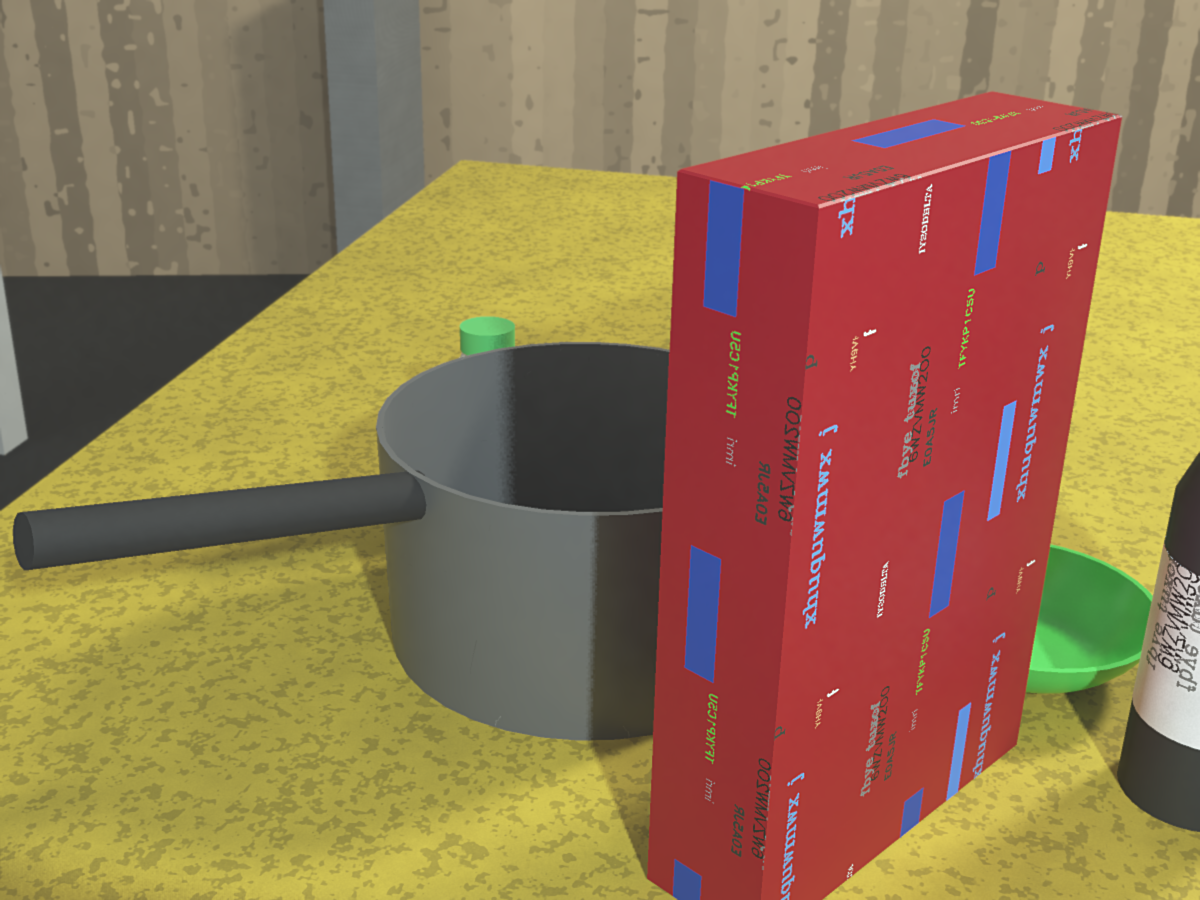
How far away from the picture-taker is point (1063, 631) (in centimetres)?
75.3

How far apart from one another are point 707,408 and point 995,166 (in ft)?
0.413

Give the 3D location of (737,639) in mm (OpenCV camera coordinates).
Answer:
(47, 65, 509)

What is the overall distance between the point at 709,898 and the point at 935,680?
0.402 feet

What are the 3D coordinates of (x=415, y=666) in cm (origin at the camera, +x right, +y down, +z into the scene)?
(-8.6, 10.1, 70.1)

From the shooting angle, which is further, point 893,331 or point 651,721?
point 651,721

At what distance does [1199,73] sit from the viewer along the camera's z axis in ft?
12.082

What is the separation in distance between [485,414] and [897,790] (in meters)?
0.308

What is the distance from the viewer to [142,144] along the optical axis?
3.541m

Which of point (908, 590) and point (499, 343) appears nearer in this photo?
point (908, 590)

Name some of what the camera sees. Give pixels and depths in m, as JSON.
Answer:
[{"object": "box", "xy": [861, 478], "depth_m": 0.498}]

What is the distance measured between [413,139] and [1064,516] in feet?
9.099

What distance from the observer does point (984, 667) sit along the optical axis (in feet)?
2.030

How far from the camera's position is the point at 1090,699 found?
706 millimetres

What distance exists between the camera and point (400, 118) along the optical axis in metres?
3.353

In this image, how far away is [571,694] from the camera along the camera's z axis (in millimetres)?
658

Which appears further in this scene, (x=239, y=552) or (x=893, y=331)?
(x=239, y=552)

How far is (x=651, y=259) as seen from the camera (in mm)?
1302
